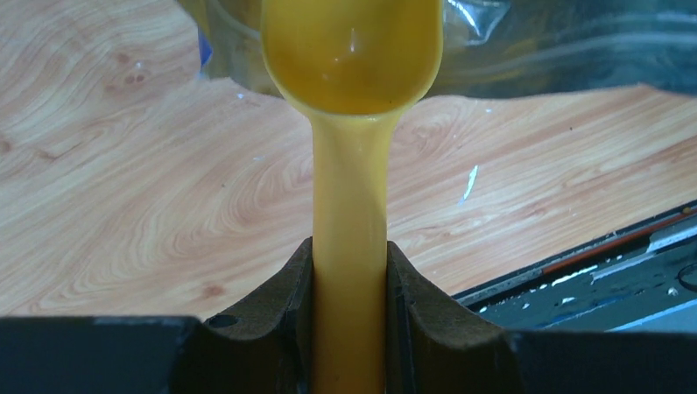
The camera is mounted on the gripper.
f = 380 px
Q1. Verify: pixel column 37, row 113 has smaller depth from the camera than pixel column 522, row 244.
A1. Yes

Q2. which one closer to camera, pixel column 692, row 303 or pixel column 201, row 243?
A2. Pixel column 201, row 243

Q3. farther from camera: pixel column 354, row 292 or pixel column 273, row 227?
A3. Pixel column 273, row 227

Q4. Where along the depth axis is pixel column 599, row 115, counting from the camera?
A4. 244 mm

